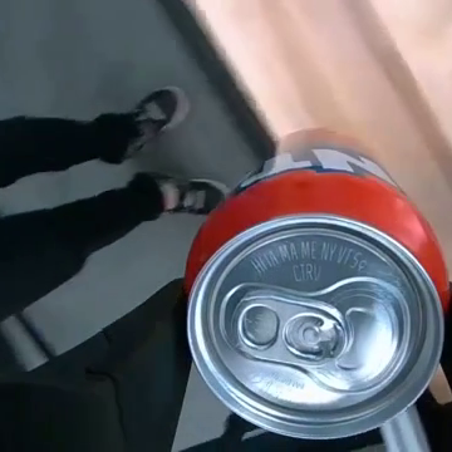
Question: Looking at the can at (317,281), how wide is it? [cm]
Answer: about 6.0 cm

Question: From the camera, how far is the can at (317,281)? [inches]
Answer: about 3.3 in

